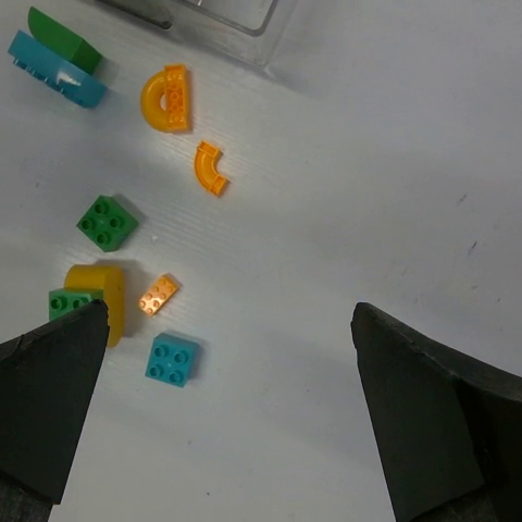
<question>Which way, left or right, is the correct direction to pan the camera to centre the teal four-stud brick near (174, 359)?</question>
<answer>left</answer>
<question>Suppose a robot drags the small orange plate near (159, 294) a little to the left. Relative to the image, is that away from the centre or toward the centre?</question>
<answer>away from the centre</answer>
<question>For 'the gripper does not have the teal four-stud brick near (174, 359) on its ___ side' to be inaccurate in the camera view, which word goes in the blank, left or right?</question>
<answer>left</answer>
